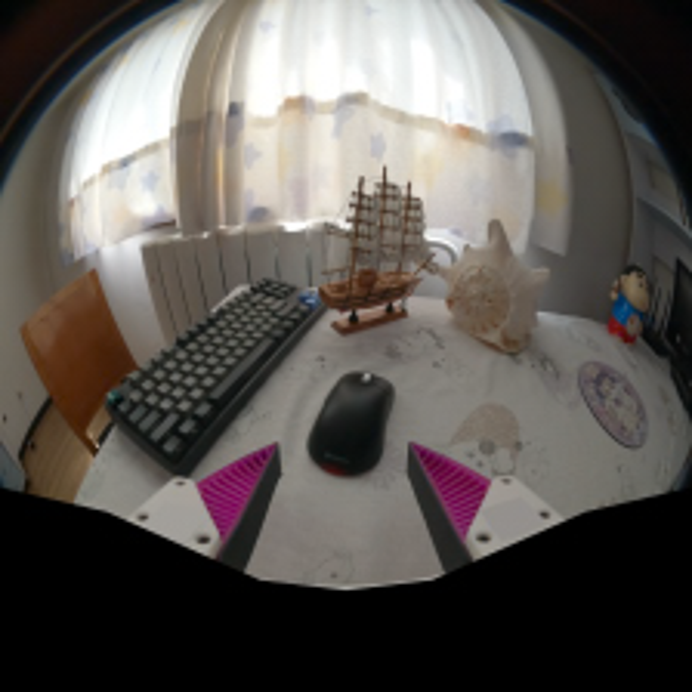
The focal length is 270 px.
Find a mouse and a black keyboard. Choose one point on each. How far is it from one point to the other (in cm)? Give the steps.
Mouse: at (347, 437), depth ≈ 22.3 cm
Black keyboard: at (177, 406), depth ≈ 21.7 cm
Offset in the image plane ≈ 16.3 cm
Depth offset = 22.3 - 21.7 = 0.6 cm
Total distance = √(offset in the image plane² + depth offset²) = √(16.3² + 0.6²) = 16.3 cm
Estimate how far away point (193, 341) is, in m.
0.302
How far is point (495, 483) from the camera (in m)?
0.093
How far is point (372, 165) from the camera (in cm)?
52.7
